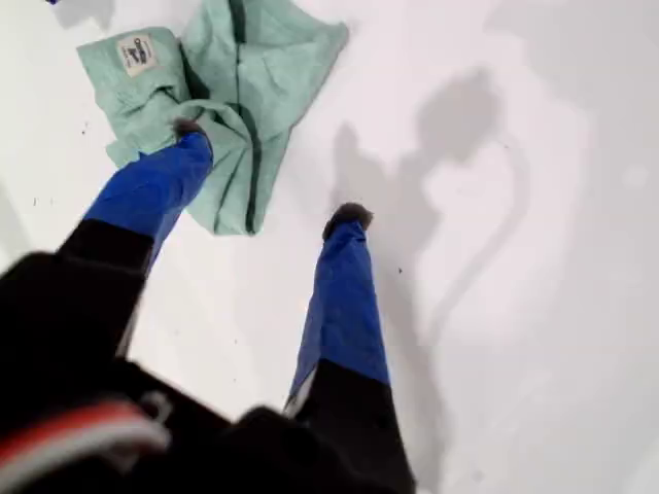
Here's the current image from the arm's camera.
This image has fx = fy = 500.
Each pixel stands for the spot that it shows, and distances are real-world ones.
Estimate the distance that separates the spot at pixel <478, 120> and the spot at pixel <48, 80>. About 36.3 centimetres
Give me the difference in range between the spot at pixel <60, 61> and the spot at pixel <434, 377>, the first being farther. About 9.7 centimetres
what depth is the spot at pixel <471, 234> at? About 30.7 centimetres
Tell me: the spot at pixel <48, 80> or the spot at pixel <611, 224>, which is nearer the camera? The spot at pixel <611, 224>
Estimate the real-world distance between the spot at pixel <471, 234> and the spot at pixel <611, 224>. About 7.4 centimetres
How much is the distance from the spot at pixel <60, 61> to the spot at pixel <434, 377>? About 39.4 centimetres
